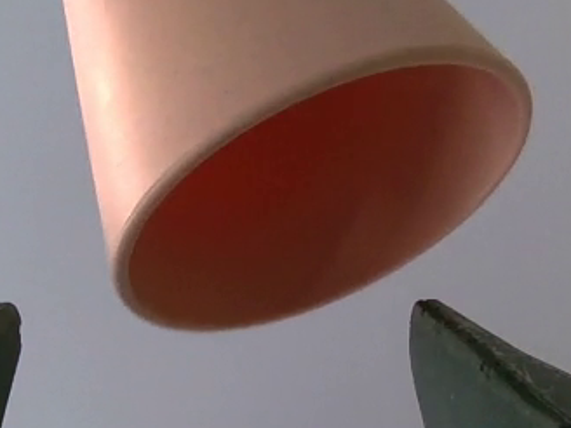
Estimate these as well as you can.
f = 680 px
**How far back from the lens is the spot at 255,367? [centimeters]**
About 67.8 centimeters.

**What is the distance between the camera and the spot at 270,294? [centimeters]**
About 16.3 centimeters.

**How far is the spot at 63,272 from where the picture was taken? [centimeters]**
About 65.3 centimeters.

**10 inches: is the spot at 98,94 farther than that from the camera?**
No.

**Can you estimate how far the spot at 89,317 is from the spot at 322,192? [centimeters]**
About 53.8 centimeters.

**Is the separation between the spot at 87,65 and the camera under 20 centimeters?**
Yes.

